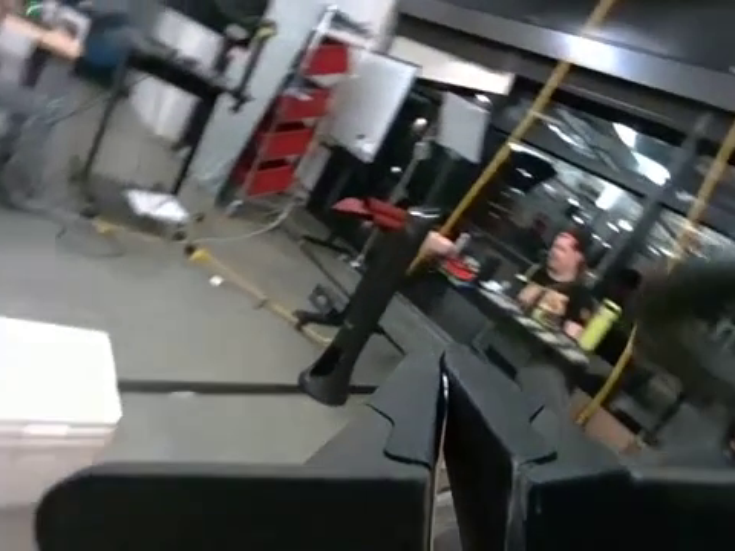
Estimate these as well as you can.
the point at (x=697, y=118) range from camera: 2997 millimeters.
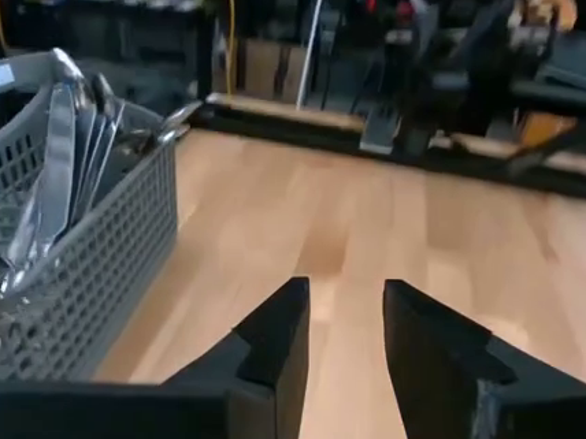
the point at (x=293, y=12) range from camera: 3300 millimeters.
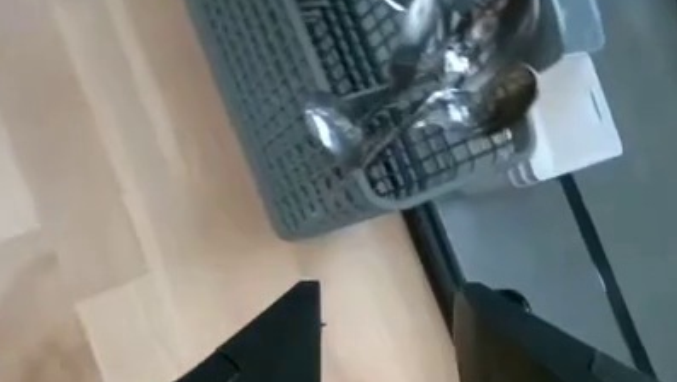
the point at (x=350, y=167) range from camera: 277 millimeters.
